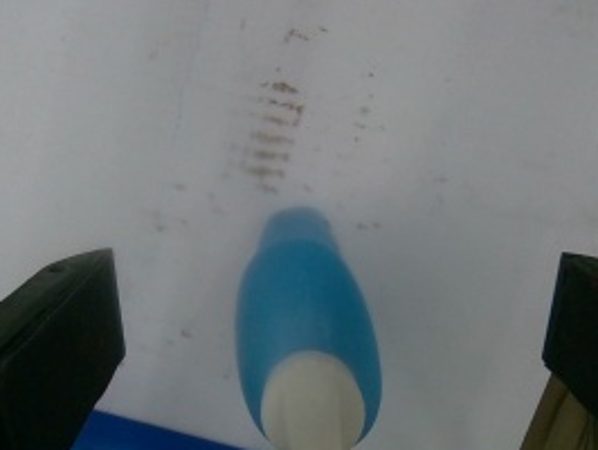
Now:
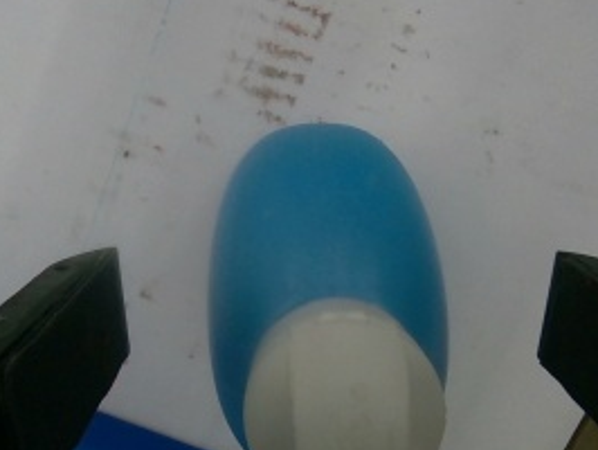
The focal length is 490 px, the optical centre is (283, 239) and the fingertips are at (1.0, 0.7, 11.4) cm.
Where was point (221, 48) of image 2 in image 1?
[223, 141]
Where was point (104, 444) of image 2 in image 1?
out of view
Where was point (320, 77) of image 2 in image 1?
[301, 154]
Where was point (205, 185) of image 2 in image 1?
[222, 245]
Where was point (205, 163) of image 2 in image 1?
[221, 228]
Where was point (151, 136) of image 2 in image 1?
[177, 212]
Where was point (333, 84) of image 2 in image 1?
[312, 158]
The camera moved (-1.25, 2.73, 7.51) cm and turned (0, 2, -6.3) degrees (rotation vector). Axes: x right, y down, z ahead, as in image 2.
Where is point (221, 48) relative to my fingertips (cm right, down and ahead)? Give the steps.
Same point in image 1: (223, 141)
Lens distortion: small
Corrected for the turn = (223, 141) rotated by (0, -2, 6.3) degrees = (217, 134)
Disparity in y = 134 - 48 = 86 px
Pixels from centre = 134 - 239 = -105 px
Depth = (focal length · move down - pixels from centre · move ahead) / disparity = (490 · 2.73 - (-105) · 7.51) / 86 = (1337.7 - (-788.55)) / 86 = 2126.25 / 86 = 24.7 cm
Right of the camera = (x - centre x) · depth / focal length = (221 - 283) · 24.7 / 490 = -3.1 cm
Down from the camera = (y - centre y) · depth / focal length = (48 - 239) · 24.7 / 490 = -9.6 cm
From the fingertips = (right, down, depth) - fingertips = (-3.1, -9.6, 24.7) - (1.0, 0.7, 11.4) = (-4.1, -10.3, 13.3) cm
Would closing now pinch that exact spot? no
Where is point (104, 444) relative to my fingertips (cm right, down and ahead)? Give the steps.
Same point in image 1: out of view, so can't triangulate
Depth by eye ≈ 25.4 cm
Right of the camera = (x - centre x) · depth / focal length = (104 - 283) · 25.4 / 490 = -9.3 cm
Down from the camera = (y - centre y) · depth / focal length = (444 - 239) · 25.4 / 490 = 10.6 cm
From the fingertips = (right, down, depth) - fingertips = (-9.3, 10.6, 25.4) - (1.0, 0.7, 11.4) = (-10.3, 9.9, 14.0) cm
Would closing now pinch that exact spot? no
